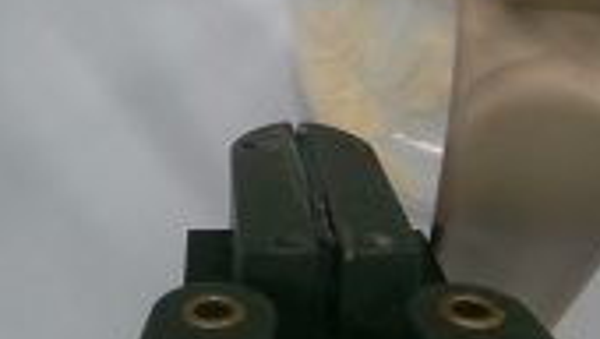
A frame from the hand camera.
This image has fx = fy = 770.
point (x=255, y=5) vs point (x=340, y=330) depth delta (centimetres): 10.6
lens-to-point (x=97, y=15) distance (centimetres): 18.8
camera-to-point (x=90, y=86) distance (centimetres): 18.0
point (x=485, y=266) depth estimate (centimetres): 9.6
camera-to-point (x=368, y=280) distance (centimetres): 7.7
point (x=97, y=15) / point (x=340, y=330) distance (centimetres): 13.5
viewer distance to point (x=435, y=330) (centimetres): 7.0
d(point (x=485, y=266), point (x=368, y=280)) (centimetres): 2.5
